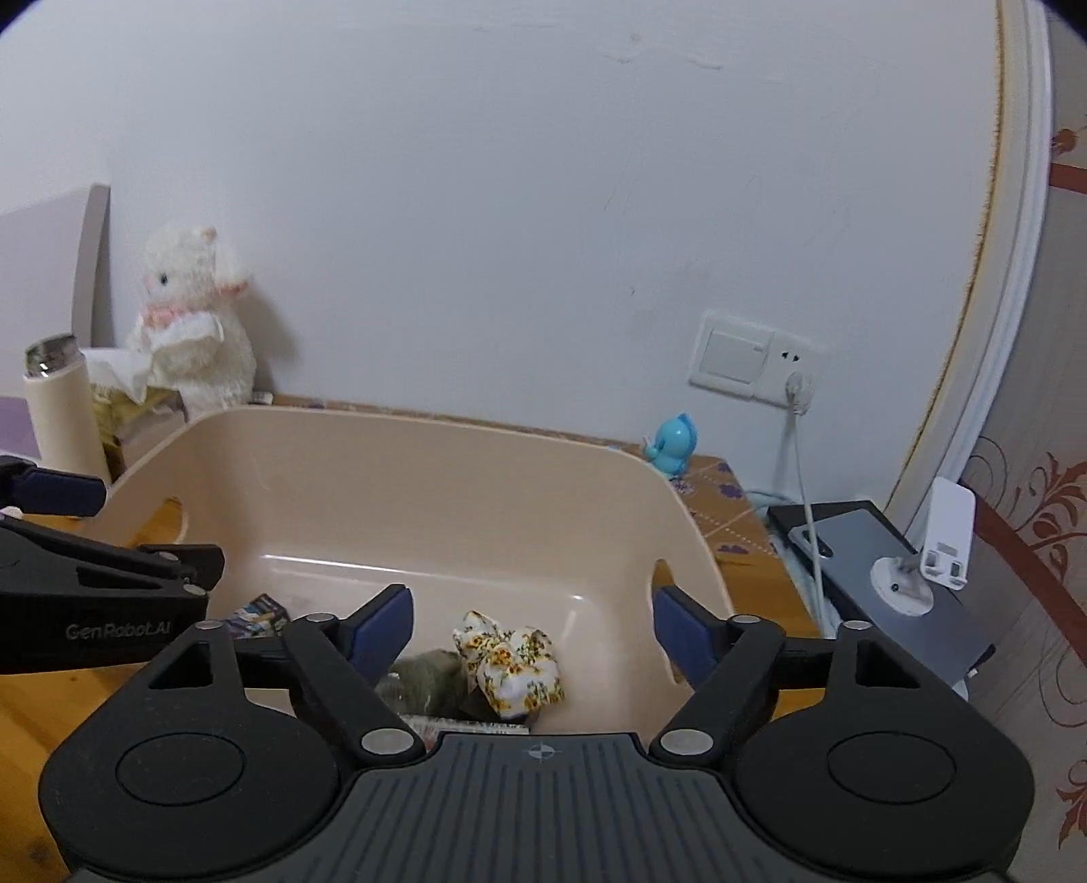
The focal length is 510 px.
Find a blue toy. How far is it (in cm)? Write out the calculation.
Pixel: (673, 445)
Endpoints: (657, 430), (690, 456)
Span in the image = sqrt((690 - 657)^2 + (456 - 430)^2) = 42 px
Actual span: about 4.5 cm
Depth = focal length * actual span / span in the image = 510 * 4.5 / 42 = 54.6 cm
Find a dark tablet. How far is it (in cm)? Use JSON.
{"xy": [871, 576], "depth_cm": 49.3}
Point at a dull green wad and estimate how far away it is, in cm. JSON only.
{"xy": [429, 673], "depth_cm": 23.9}
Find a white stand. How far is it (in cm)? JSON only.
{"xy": [942, 549], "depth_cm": 40.6}
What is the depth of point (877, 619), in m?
0.438
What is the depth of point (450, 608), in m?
0.328
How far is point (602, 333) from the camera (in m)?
0.542
